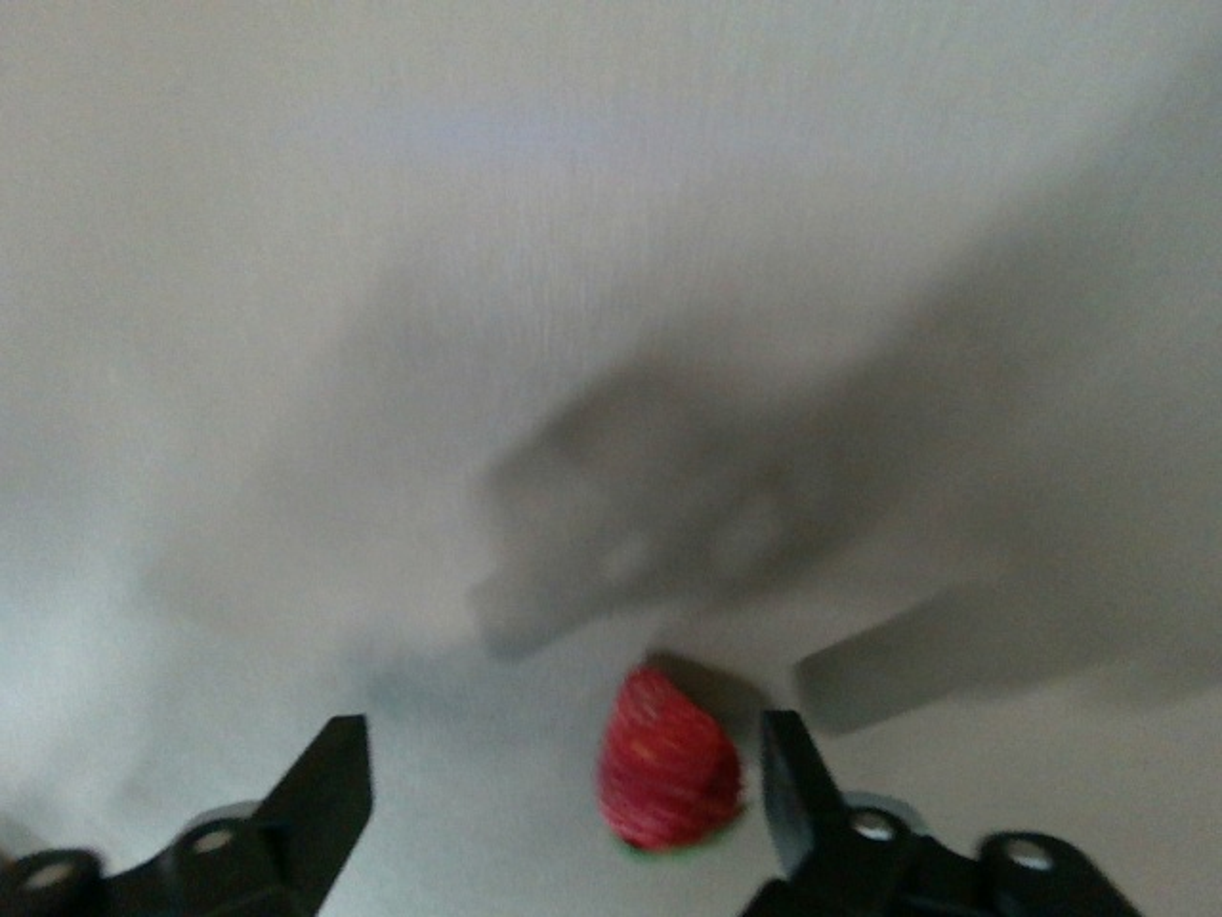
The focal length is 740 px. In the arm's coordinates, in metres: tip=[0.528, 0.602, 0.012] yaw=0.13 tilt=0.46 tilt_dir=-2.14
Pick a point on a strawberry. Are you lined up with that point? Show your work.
Strawberry: pixel (671, 761)
Spot straight below the gripper: (592, 676)
Offset right in the picture ≈ 0.025 m
Offset up in the picture ≈ 0.004 m
Picture right, in the arm's axes = (cos(yaw), sin(yaw)) = (cos(0.13), sin(0.13)) = (0.992, 0.130)
Picture up, in the arm's axes = (-sin(yaw), cos(yaw)) = (-0.130, 0.992)
Move = offset right × picture right + offset up × picture up = 0.025 × (0.992, 0.130) + 0.004 × (-0.130, 0.992) = (0.024, 0.007) m
Target = tip + move = (0.528, 0.602) + (0.024, 0.007) = (0.552, 0.609) m
Length of the move = √(0.024² + 0.007²) = 0.025 m
Lined up (within 0.02 m)? 0.025 ≥ 0.02, so no
